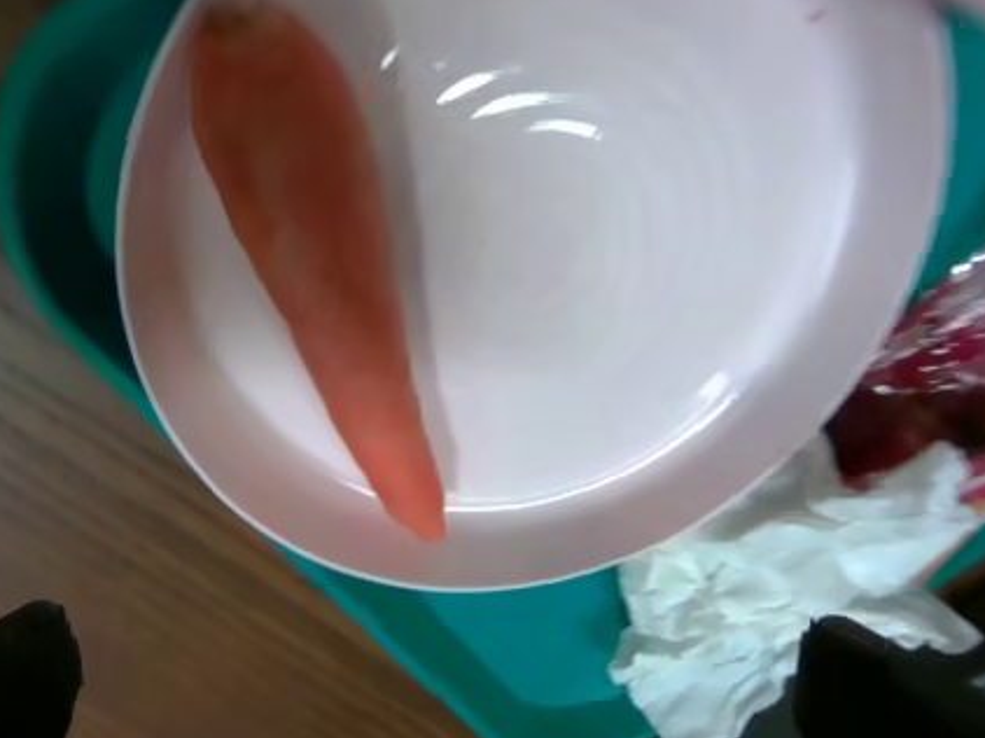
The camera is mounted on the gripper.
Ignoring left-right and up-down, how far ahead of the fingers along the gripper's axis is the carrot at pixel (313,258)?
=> 69mm.
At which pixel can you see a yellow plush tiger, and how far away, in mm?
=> Yellow plush tiger not visible.
